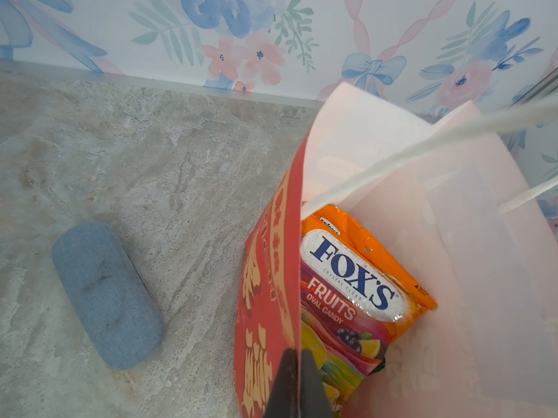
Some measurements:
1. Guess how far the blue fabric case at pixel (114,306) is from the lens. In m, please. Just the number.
0.250
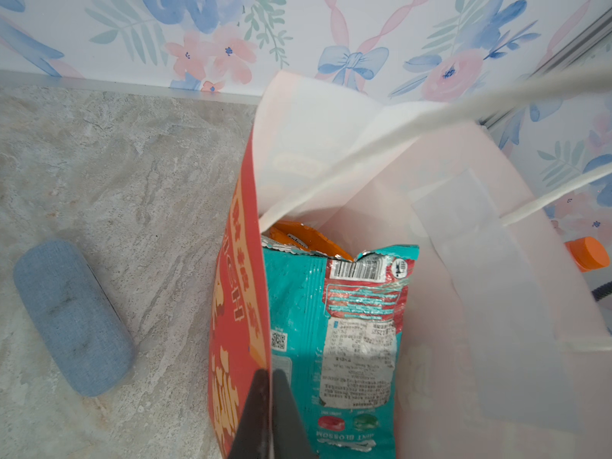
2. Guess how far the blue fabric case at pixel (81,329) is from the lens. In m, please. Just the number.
0.248
